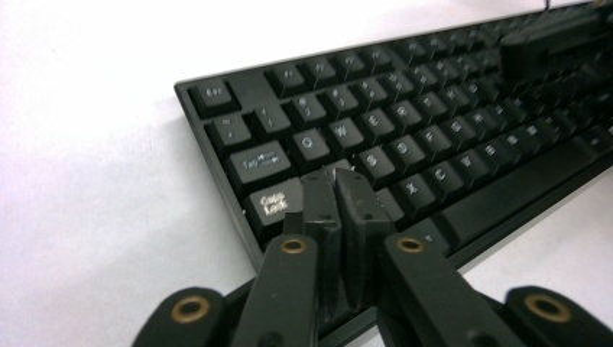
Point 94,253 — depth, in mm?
Point 94,253 sits about 114 millimeters away.
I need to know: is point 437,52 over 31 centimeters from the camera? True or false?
False
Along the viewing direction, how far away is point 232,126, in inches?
That's 5.1 inches.
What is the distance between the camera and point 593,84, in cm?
20.8 centimeters.
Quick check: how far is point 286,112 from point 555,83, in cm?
Straight line: 18.1 centimeters.
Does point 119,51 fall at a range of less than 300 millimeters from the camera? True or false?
True
